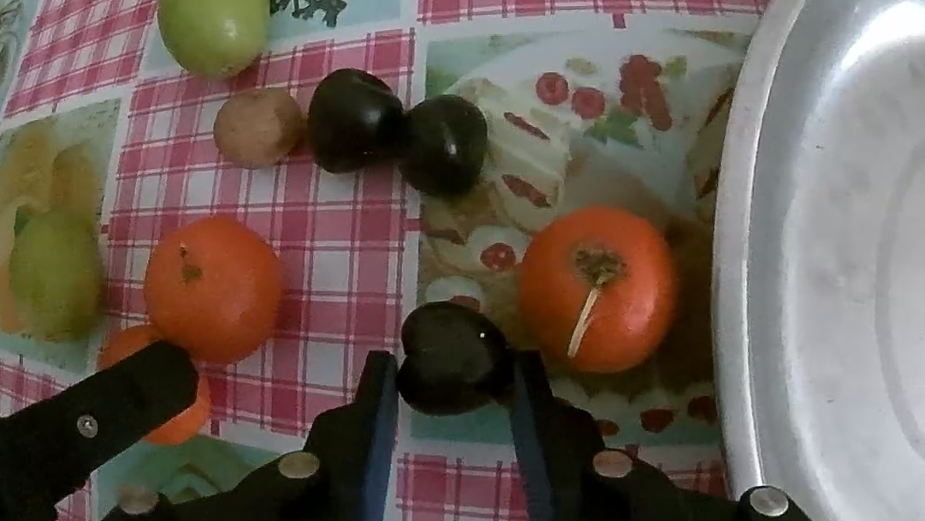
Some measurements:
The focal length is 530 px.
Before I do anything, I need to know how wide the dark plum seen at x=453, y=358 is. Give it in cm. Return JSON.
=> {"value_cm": 2.5}
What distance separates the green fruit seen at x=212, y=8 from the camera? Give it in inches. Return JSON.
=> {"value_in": 5.5}
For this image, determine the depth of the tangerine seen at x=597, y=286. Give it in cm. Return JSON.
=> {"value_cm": 9.8}
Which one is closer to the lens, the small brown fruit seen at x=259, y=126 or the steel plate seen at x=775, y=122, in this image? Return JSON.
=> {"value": "steel plate"}
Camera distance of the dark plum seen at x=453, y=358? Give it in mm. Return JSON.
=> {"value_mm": 114}
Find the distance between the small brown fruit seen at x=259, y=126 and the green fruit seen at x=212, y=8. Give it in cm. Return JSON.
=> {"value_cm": 4.3}
